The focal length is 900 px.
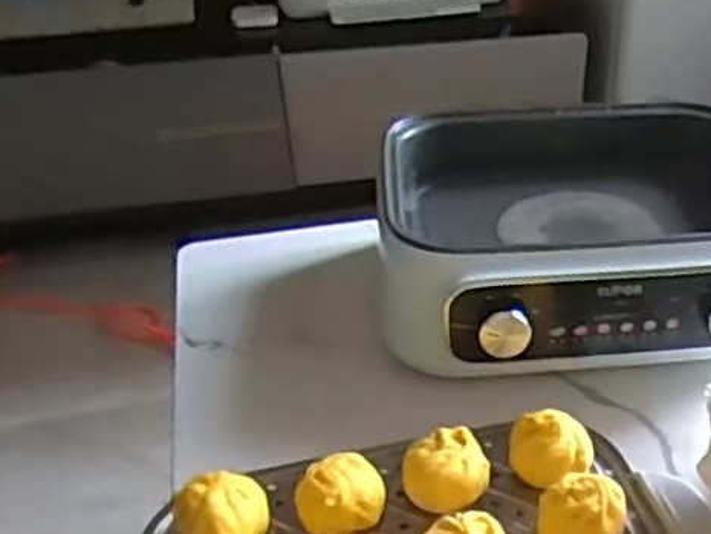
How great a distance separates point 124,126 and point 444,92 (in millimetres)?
567

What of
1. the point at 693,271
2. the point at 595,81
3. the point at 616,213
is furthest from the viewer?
the point at 595,81

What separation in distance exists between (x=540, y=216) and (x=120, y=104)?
1.08 metres

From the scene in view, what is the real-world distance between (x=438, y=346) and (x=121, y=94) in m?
1.16

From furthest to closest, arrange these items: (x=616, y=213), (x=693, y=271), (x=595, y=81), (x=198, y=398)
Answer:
1. (x=595, y=81)
2. (x=616, y=213)
3. (x=198, y=398)
4. (x=693, y=271)

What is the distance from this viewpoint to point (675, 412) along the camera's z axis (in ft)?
2.06

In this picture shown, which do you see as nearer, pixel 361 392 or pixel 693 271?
pixel 693 271

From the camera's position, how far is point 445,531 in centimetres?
50.3

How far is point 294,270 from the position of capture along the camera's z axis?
32.97 inches

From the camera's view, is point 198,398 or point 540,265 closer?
point 540,265

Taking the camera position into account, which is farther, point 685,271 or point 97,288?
point 97,288

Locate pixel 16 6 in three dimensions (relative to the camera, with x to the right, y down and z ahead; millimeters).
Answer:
(-604, -468, 1800)

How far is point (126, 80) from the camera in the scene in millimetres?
1633

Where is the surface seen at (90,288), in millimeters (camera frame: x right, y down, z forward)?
(-475, 44, 1751)

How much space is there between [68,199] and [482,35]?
793 mm

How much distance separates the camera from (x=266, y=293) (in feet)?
2.67

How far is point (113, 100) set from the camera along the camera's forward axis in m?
1.66

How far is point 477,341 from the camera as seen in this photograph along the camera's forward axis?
0.61 metres

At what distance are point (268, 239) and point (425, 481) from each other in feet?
1.22

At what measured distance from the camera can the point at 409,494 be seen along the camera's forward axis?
56.4 centimetres

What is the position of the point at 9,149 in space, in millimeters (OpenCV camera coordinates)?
(-569, -192, 1643)

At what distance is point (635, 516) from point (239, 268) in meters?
0.43

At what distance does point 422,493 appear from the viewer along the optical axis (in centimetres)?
55.2
